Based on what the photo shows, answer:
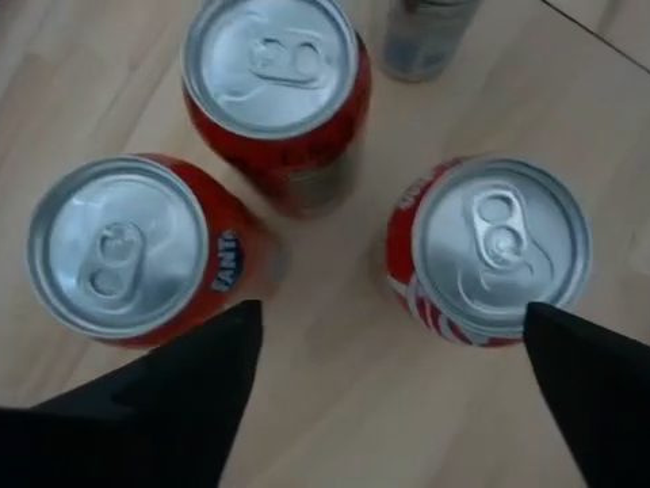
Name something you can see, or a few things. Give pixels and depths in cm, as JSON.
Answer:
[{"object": "orange can", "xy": [132, 251], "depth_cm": 13.3}, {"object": "slim can", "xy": [423, 34], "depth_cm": 20.5}, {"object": "shelf", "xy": [329, 366], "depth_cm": 24.8}, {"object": "cola can", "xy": [497, 251], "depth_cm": 12.8}, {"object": "red can", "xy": [276, 82], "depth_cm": 13.6}]

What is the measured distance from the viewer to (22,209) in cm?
30.9

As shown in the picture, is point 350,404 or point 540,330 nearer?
point 540,330

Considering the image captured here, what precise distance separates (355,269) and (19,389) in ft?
0.775

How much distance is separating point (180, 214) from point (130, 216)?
1.6cm

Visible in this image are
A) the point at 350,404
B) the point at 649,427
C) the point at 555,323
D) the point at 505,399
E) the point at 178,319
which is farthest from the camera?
the point at 505,399

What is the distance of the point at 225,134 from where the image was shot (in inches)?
5.39

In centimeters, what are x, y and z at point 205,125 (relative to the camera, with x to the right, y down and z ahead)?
(-3.7, -3.7, 14.0)

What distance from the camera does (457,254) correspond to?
128mm

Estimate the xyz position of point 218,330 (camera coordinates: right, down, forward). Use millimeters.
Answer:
(-21, 17, 87)

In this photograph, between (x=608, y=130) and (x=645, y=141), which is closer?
(x=608, y=130)

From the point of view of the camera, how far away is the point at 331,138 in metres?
0.143

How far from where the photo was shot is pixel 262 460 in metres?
0.245

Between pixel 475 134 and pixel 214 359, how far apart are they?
0.733 ft

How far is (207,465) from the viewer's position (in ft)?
0.260

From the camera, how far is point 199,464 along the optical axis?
2.99 inches

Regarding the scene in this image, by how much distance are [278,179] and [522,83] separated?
18.2 cm

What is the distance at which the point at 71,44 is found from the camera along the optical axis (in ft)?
1.044
